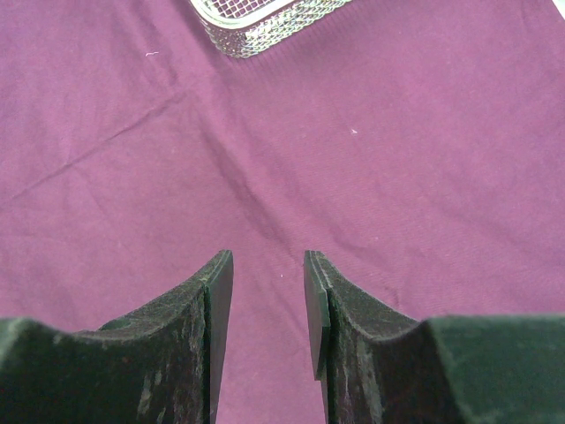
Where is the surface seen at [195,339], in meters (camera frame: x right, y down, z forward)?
(-0.021, 0.030, 0.083)

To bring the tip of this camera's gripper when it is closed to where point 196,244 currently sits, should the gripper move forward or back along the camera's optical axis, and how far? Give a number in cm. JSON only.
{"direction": "forward", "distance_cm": 13.1}

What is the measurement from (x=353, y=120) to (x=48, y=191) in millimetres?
253

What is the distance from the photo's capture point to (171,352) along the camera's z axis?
6.5 cm

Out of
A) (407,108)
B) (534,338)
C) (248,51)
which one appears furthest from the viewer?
(407,108)

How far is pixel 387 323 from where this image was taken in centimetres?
7.2

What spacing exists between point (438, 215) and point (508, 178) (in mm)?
69

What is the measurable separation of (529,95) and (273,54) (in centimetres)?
21.8

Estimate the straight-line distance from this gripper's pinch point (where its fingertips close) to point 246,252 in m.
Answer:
0.134

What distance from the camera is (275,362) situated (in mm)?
281

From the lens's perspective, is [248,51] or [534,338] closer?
[534,338]

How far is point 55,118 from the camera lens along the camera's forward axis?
0.908 feet

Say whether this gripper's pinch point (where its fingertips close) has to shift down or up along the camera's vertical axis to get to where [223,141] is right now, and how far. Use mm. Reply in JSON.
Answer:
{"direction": "up", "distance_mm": 76}

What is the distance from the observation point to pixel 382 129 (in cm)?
28.6

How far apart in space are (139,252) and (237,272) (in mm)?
80

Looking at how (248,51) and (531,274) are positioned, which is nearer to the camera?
(248,51)

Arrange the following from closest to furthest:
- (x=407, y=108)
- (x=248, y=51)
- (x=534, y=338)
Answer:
1. (x=534, y=338)
2. (x=248, y=51)
3. (x=407, y=108)

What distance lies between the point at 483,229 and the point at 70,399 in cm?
31.2

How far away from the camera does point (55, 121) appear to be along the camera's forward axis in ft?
0.907

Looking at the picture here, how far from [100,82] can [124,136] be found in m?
0.048

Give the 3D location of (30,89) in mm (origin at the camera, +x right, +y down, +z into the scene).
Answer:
(-204, -100, 276)

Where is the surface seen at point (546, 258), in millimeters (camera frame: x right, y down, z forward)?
(220, 38, 289)

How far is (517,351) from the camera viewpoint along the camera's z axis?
32 mm

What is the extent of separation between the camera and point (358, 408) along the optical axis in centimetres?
6.4

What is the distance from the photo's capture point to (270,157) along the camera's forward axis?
0.925 feet

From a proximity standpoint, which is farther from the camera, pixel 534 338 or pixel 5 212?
pixel 5 212

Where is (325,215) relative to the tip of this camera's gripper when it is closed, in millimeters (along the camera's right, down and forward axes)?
(40, -17, 133)
